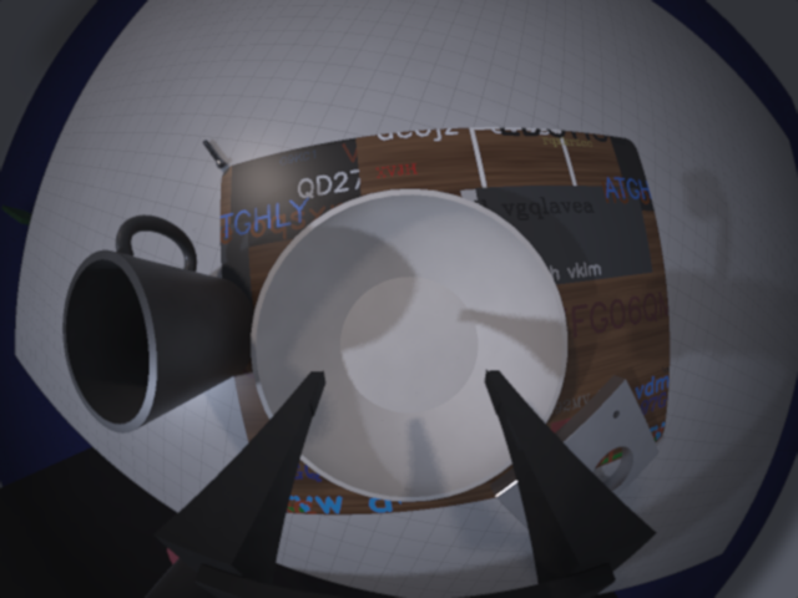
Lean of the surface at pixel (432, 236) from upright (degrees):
49
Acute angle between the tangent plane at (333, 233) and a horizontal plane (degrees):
56
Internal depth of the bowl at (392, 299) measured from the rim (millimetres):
41
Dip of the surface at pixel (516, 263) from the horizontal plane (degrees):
55
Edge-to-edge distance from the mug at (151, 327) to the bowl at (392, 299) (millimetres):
17
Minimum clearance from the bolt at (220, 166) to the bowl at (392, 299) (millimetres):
120
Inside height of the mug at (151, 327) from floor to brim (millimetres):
105
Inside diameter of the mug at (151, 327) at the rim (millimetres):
79
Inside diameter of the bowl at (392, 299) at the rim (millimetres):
172
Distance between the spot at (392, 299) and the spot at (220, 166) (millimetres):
176
